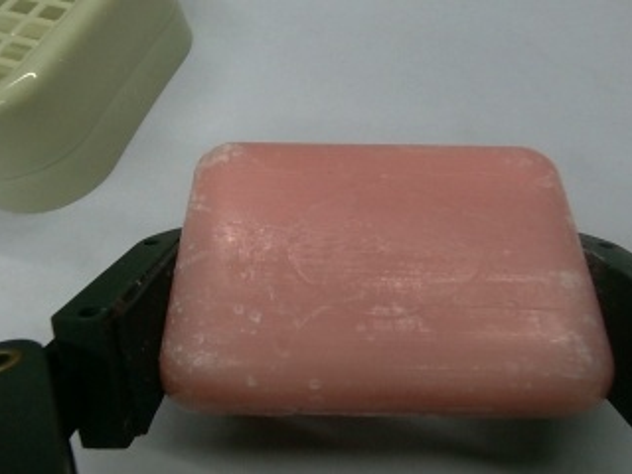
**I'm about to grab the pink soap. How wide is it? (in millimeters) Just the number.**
45

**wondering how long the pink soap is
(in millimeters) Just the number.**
65

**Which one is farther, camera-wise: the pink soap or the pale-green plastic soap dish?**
pale-green plastic soap dish

